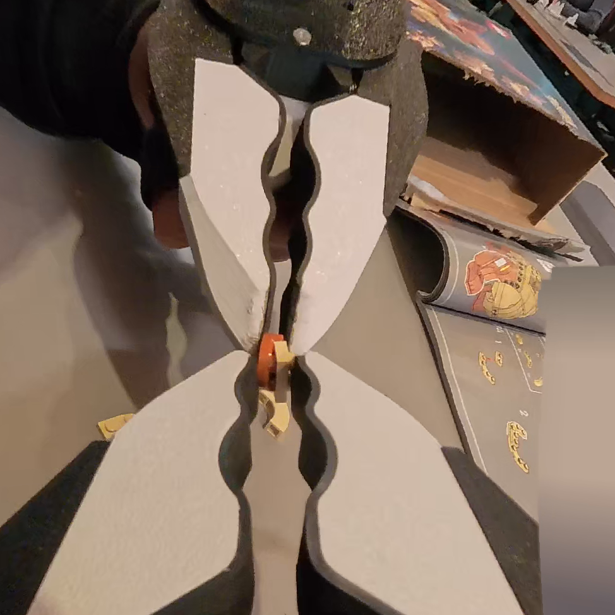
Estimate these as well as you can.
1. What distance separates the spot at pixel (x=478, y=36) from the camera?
It's about 594 mm away.
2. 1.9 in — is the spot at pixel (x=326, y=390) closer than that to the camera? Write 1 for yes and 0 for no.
0
